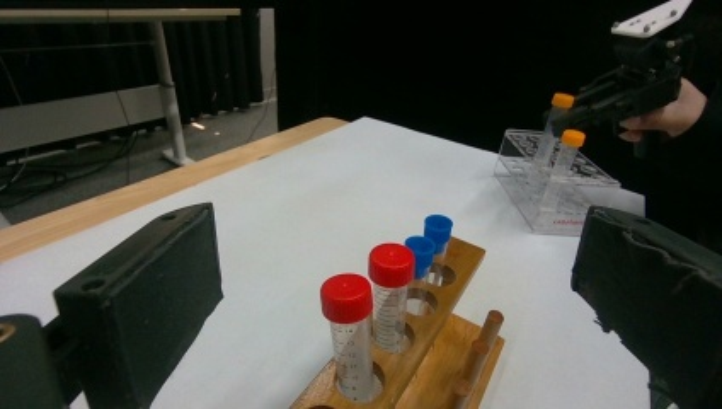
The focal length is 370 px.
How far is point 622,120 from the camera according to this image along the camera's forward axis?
1.317ft

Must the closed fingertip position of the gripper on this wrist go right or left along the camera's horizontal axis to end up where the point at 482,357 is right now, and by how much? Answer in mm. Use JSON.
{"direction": "right", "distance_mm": 57}

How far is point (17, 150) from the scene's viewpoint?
172.5 centimetres

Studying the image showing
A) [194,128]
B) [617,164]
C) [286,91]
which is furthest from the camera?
[194,128]

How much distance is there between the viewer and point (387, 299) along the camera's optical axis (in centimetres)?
16.8

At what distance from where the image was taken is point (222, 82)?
8.035 feet

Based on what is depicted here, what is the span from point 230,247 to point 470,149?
45.9 centimetres

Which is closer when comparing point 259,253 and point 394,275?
point 394,275

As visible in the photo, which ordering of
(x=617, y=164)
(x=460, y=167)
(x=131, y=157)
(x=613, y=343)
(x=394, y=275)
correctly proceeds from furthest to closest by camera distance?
(x=131, y=157)
(x=617, y=164)
(x=460, y=167)
(x=613, y=343)
(x=394, y=275)

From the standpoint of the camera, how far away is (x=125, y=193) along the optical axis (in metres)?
0.483

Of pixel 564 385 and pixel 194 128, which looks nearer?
pixel 564 385

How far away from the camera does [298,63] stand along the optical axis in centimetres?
155.7

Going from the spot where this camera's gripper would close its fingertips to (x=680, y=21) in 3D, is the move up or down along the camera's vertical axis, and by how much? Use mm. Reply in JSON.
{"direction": "up", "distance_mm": 199}

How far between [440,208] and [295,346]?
266mm

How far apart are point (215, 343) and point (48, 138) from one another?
5.348 ft

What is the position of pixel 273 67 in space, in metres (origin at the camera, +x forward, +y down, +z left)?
(2.807, -1.050, 0.667)

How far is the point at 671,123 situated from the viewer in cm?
40.8

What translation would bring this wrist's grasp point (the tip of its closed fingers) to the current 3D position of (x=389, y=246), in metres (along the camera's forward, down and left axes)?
(0.060, 0.012, -0.004)

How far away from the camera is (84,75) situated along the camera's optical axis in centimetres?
175.9

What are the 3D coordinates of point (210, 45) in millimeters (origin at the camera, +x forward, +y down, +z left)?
(2292, -998, 939)

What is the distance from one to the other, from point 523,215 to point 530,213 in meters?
0.016

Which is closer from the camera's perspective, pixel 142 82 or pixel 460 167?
pixel 460 167

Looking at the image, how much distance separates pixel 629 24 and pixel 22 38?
2.098m

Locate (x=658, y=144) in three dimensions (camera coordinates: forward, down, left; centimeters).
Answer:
(44.2, -7.4, -35.9)

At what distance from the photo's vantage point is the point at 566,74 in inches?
40.54

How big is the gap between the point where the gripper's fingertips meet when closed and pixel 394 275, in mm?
53

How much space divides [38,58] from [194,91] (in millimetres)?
798
